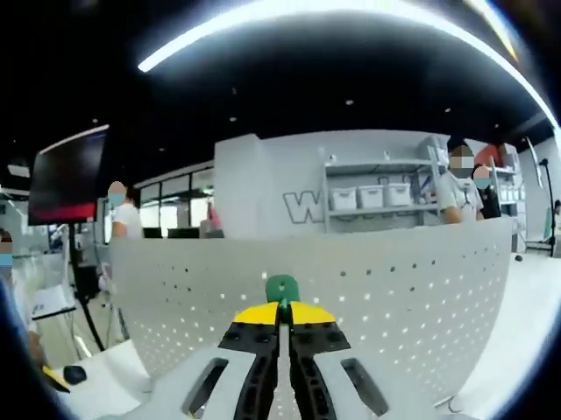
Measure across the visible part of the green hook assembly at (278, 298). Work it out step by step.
Actual size ≈ 2.3 cm
Edge pixels: (267, 300), (299, 297)
Size in the image = √((299 - 267)² + (300 - 297)²) = 32 px
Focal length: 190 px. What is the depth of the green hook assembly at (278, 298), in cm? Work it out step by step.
Depth = focal length · actual size / size in the image = 190 · 2.3 / 32 = 13.7 cm
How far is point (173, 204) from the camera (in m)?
3.83
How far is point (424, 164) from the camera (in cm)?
187.2
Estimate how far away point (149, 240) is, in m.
0.22
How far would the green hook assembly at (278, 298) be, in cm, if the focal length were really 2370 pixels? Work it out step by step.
Depth = focal length · actual size / size in the image = 2370 · 2.3 / 32 = 170.3 cm
